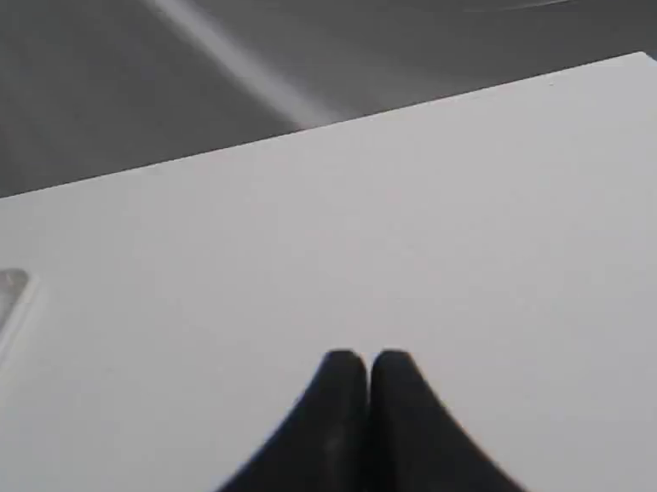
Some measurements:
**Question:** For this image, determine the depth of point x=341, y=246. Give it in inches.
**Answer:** About 20.6 inches from the camera.

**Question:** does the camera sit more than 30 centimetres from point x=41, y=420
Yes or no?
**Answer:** yes

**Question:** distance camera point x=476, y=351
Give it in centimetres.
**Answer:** Close to 40.6 centimetres.

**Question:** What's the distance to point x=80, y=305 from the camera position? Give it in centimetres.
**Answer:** Somewhere near 51.4 centimetres.

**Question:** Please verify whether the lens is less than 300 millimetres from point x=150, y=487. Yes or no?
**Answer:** no

